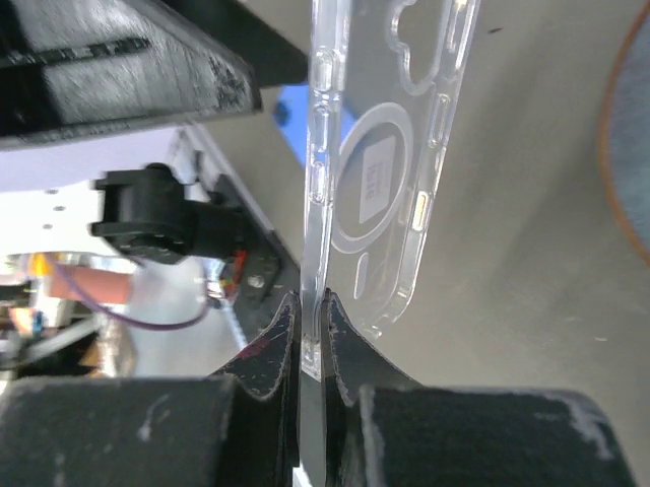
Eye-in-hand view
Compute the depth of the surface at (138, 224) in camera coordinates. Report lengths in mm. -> Approximately 361 mm
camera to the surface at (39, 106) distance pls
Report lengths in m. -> Approximately 0.121 m
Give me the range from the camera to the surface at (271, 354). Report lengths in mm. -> Approximately 88 mm
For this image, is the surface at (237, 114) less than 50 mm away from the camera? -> No
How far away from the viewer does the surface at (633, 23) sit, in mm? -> Approximately 200 mm
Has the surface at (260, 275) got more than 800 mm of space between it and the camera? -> No
